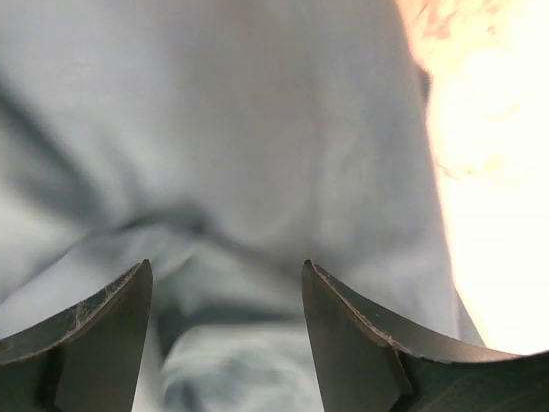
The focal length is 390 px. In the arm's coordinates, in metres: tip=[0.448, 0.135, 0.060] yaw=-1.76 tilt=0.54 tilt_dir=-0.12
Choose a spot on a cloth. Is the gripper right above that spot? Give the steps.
Cloth: at (222, 130)
Where the gripper would land: (228, 240)
Gap right in the picture ~ -0.002 m
Gap up in the picture ~ 0.049 m
Picture right, in the arm's axes = (cos(yaw), sin(yaw)) = (cos(-1.76), sin(-1.76)) = (-0.188, -0.982)
Picture up, in the arm's axes = (-sin(yaw), cos(yaw)) = (0.982, -0.188)
Move = gap right * picture right + gap up * picture up = -0.002 * (-0.188, -0.982) + 0.049 * (0.982, -0.188) = (0.048, -0.007) m
Target = tip + move = (0.448, 0.135) + (0.048, -0.007) = (0.496, 0.128) m
Length of the move = sqrt(0.048**2 + (-0.007)**2) = 0.049 m
Lined up (within 0.02 m)? 0.049 >= 0.02, so no
